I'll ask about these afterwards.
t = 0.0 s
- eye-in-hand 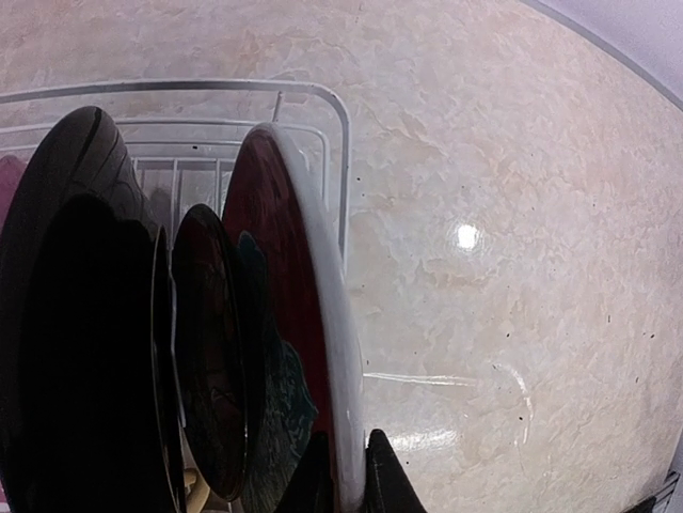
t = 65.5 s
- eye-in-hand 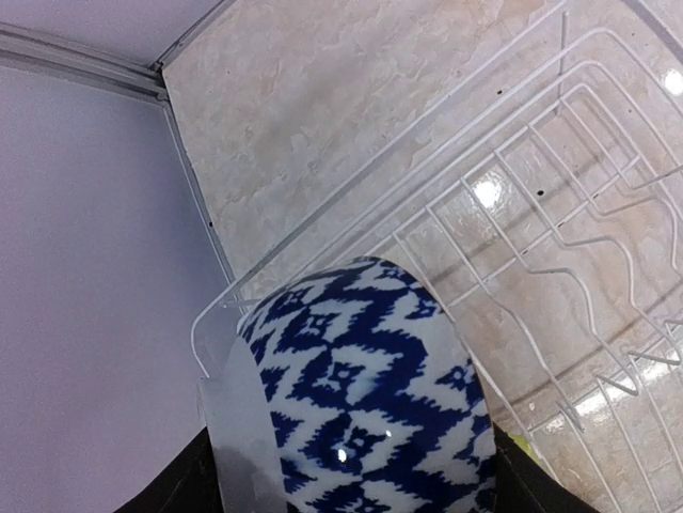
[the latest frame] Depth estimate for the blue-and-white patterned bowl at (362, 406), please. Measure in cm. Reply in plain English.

7.2cm.

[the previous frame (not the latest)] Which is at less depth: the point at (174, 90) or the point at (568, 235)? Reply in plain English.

Pretty sure it's the point at (174, 90).

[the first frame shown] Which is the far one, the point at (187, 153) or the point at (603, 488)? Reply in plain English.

The point at (603, 488) is the more distant one.

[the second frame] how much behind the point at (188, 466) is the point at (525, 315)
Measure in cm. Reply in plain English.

17.2cm.

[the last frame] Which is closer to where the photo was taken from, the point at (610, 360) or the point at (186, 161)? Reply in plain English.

That would be the point at (610, 360).

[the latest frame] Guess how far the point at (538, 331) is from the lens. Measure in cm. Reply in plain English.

It's about 24.0cm away.

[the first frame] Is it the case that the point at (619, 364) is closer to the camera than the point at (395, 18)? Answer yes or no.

No

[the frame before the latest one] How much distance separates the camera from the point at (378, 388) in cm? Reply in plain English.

It's 29.6cm away.

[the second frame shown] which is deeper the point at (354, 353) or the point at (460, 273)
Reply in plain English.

The more distant is the point at (460, 273).

